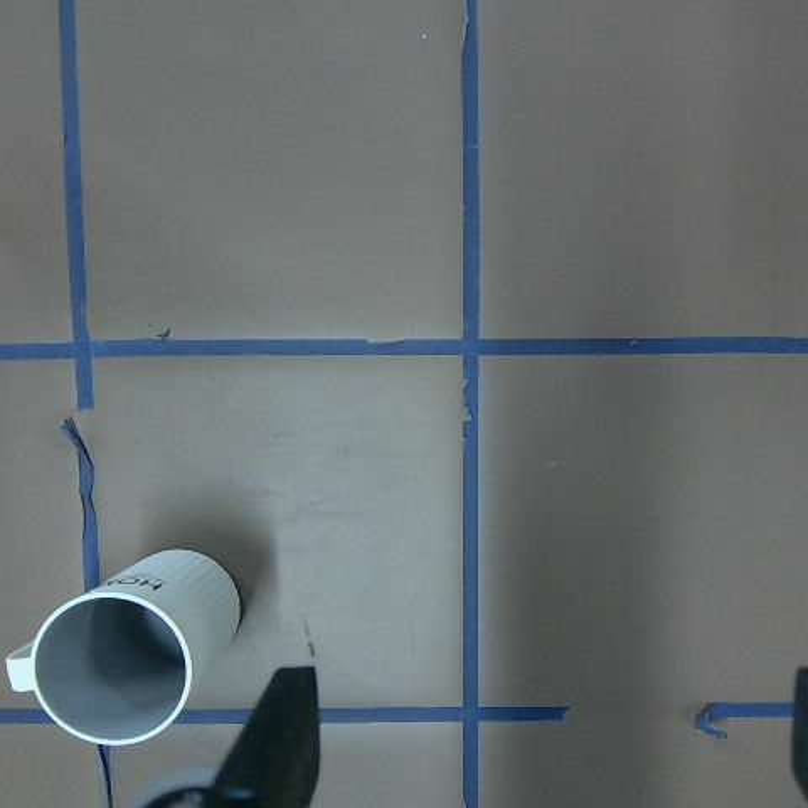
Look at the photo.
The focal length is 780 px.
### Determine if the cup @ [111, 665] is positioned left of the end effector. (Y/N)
Y.

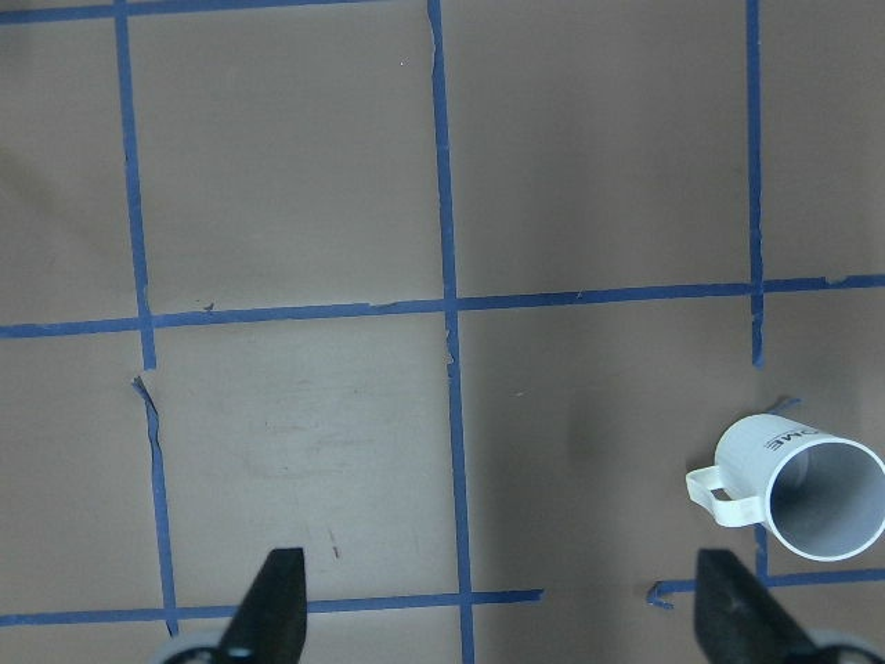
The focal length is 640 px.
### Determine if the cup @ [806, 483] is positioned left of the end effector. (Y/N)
N.

